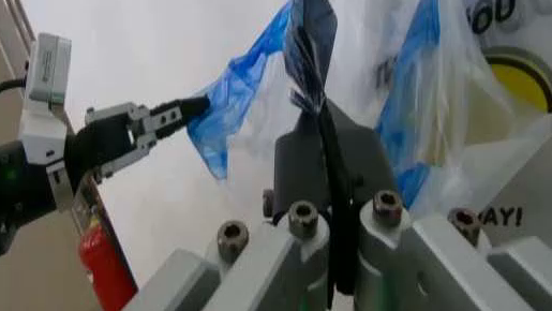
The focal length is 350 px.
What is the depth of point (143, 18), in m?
0.600
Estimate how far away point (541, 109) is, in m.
0.338
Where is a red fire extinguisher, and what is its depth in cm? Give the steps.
Location: (110, 279)
Edge pixels: (89, 274), (120, 260)
Size in pixels = sqrt((120 - 89)**2 + (274 - 260)**2) = 34 px
Real size ~ 8.8 cm
Distance = focal length * real size / size in pixels = 350 * 8.8 / 34 = 90.6 cm
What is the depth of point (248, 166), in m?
0.567
